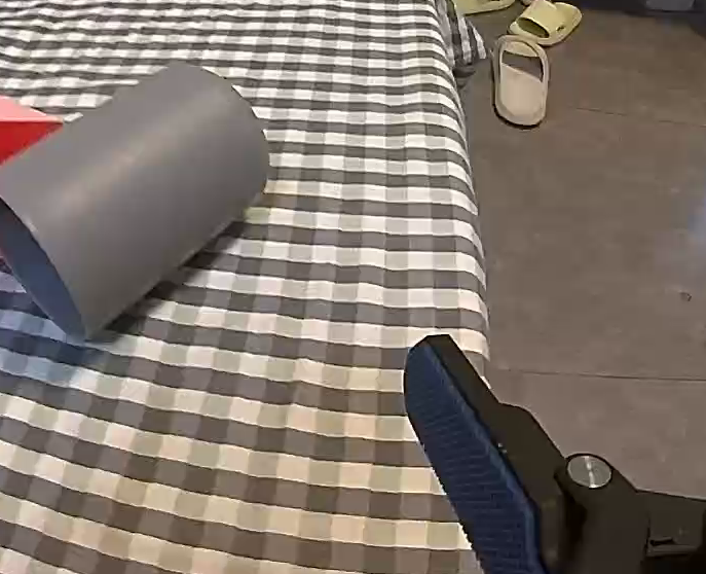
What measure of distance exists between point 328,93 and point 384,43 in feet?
0.217

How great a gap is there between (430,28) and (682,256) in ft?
2.569

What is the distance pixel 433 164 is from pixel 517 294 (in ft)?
2.129

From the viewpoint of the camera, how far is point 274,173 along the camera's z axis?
292mm

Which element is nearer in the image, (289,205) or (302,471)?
(302,471)

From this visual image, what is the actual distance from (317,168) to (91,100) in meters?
0.141

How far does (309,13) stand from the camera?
393 mm

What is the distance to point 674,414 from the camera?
2.593 feet

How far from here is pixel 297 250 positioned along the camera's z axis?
0.865 ft

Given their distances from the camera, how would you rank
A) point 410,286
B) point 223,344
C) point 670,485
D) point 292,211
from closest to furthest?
point 223,344 → point 410,286 → point 292,211 → point 670,485

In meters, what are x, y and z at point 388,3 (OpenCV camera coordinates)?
(0.031, -0.190, 0.406)

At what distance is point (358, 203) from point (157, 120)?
0.102 meters

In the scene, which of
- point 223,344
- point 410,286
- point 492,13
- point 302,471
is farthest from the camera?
point 492,13

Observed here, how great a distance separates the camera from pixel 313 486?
0.660 feet

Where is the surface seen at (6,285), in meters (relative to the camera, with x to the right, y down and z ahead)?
(-0.144, 0.003, 0.240)

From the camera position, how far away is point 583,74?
50.01 inches

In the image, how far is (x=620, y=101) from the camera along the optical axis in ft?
4.012

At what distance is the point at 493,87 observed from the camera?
3.948 ft

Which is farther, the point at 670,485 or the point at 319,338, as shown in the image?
the point at 670,485

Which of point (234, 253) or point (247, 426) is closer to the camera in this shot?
point (247, 426)

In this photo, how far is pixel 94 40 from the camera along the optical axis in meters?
0.364

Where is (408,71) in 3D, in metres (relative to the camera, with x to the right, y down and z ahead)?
(0.035, -0.122, 0.352)

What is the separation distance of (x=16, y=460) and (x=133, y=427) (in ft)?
0.142
